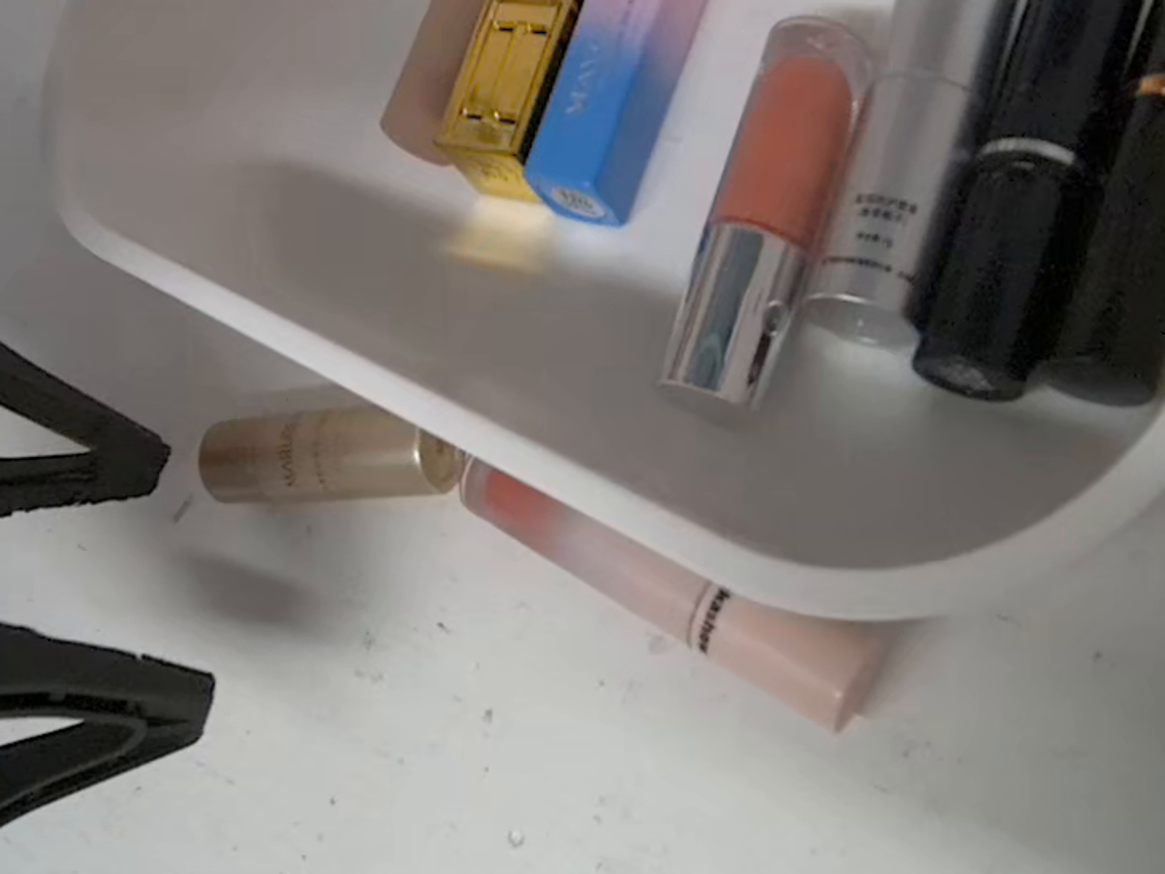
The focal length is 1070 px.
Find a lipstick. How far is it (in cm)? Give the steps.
Location: (1025, 198)
Edge pixels: (975, 158), (1092, 193)
Span in the image = √((1092 - 975)² + (193 - 158)²) = 122 px
True span ≈ 2.1 cm
Depth = focal length × true span / span in the image = 1070 × 2.1 / 122 = 18.4 cm
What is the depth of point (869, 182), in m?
0.20
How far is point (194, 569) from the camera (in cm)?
27.6
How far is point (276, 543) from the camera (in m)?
0.27
